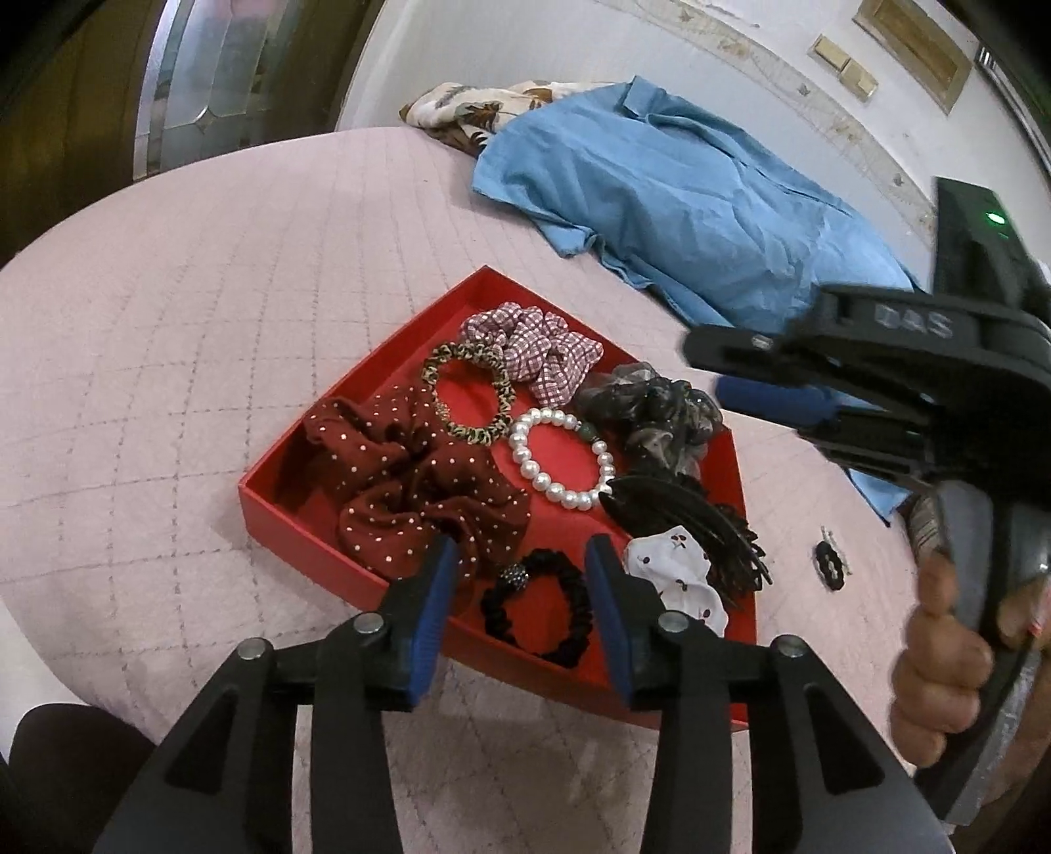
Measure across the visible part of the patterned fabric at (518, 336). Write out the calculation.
True size: about 7.4 cm
Edge pixels: (484, 312), (581, 381)
Apparent size = sqrt((581 - 484)^2 + (381 - 312)^2) = 119 px
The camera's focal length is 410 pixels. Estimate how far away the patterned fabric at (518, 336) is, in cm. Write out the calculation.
Distance = focal length * true size / apparent size = 410 * 7.4 / 119 = 25.5 cm
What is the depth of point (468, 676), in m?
0.14
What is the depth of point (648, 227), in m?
0.48
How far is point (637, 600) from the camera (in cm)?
8.5
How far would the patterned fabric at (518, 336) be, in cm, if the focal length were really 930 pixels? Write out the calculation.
Distance = focal length * true size / apparent size = 930 * 7.4 / 119 = 57.8 cm
